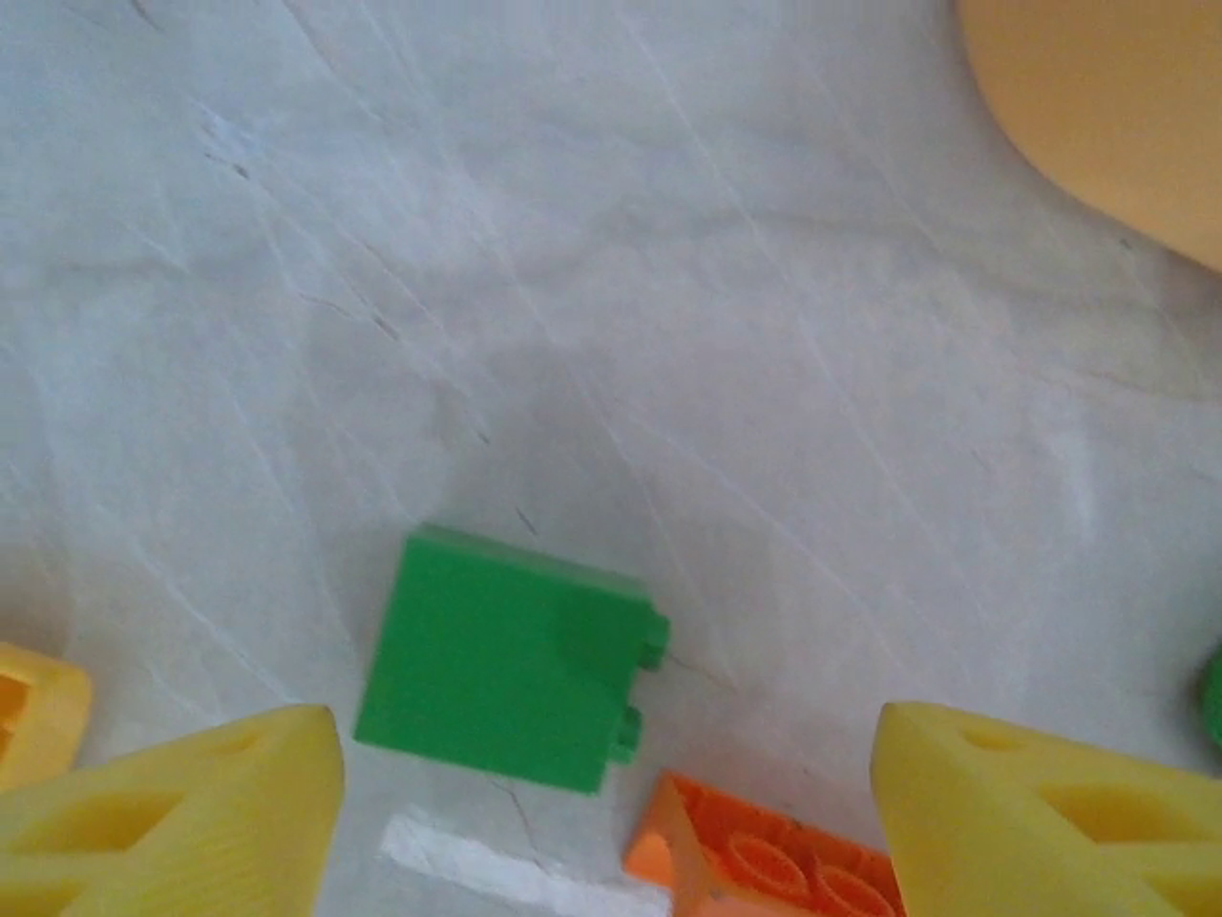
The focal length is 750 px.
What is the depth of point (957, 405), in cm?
13.1
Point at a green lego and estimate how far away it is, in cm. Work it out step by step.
Pixel: (506, 660)
Edge pixels: (380, 628), (629, 697)
Apparent span = √((629 - 380)² + (697 - 628)²) = 258 px
Physical span ≈ 3.8 cm
Depth = focal length × physical span / apparent span = 750 × 3.8 / 258 = 11.0 cm
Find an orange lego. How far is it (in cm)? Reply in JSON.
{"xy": [764, 870], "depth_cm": 11.7}
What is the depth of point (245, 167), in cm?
11.7
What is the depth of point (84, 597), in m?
0.118
